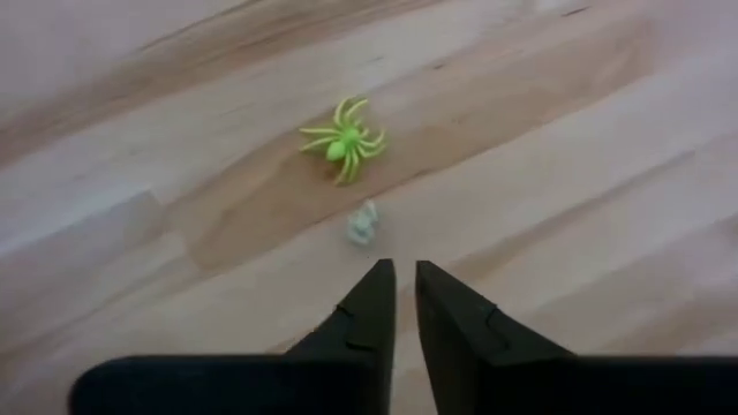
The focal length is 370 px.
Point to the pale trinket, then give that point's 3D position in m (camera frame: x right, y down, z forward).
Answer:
[363, 223], at (-0.004, 0.005, 0.160)

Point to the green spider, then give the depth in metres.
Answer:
(344, 141), 0.147 metres

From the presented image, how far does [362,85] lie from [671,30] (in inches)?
5.25

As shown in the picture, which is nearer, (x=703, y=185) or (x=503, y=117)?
(x=503, y=117)

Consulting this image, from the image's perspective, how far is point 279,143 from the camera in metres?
0.145

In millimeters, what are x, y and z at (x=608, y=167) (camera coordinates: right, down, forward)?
(110, -20, 173)

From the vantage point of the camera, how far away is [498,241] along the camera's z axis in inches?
6.93

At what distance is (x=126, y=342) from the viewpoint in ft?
0.534

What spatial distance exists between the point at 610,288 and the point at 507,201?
85mm

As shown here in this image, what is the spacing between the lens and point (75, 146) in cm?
13.4

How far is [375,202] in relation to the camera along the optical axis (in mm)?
159

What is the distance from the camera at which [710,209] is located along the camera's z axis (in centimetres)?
19.1

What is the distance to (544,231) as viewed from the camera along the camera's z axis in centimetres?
17.8

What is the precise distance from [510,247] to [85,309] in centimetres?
18.9

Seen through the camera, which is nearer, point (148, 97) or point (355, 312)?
point (355, 312)

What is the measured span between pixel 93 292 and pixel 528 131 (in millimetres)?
195

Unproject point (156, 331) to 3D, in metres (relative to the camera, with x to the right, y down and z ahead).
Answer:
(-0.095, 0.053, 0.163)

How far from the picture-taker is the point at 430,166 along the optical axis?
0.158 meters
